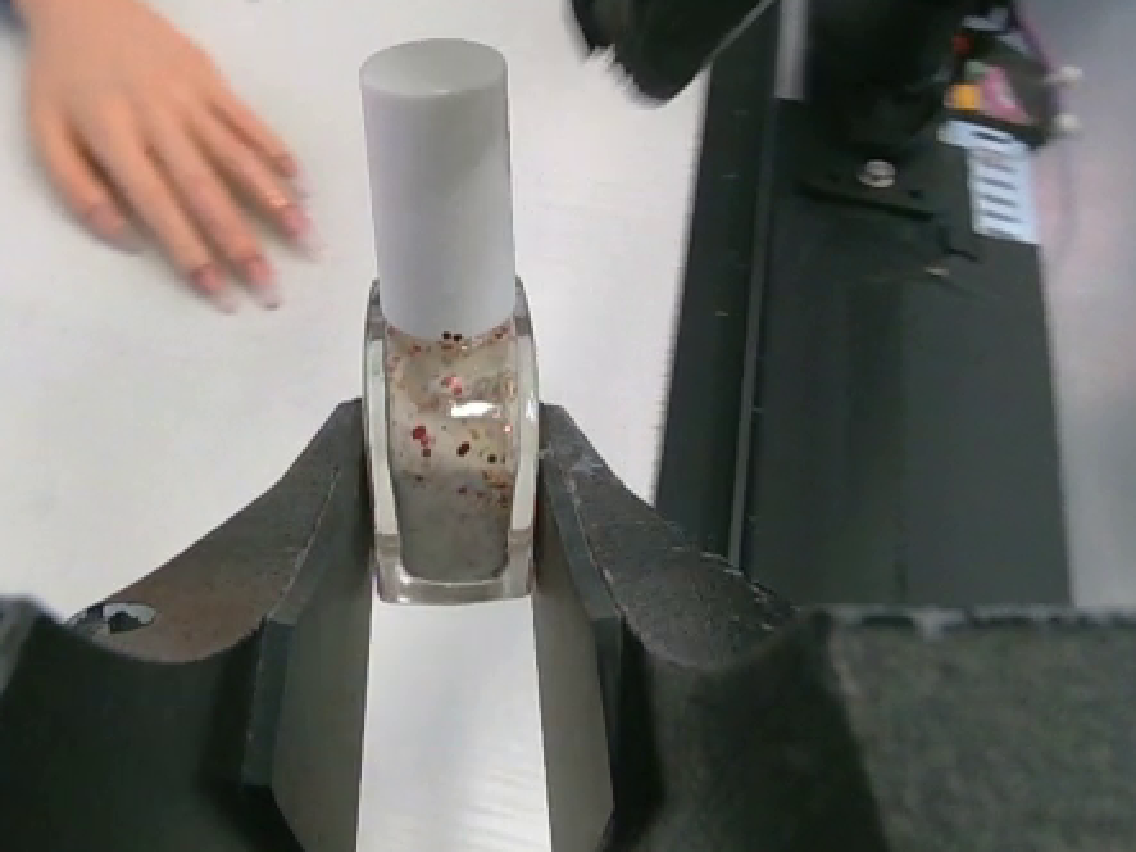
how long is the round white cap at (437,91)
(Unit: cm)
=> approx. 3.2 cm
